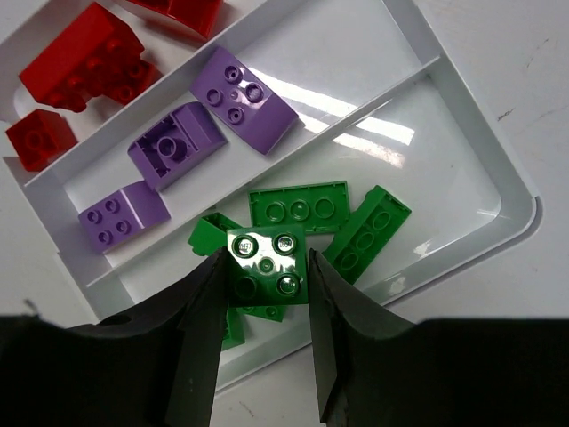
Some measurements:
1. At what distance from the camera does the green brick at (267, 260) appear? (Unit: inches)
5.4 in
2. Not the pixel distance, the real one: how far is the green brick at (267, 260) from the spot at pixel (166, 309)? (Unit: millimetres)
59 mm
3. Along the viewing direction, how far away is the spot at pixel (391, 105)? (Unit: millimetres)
218 mm
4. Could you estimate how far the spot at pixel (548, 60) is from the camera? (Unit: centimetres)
20.6 cm
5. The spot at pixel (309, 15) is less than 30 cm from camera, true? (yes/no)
yes
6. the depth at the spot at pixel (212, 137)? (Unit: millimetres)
223 mm
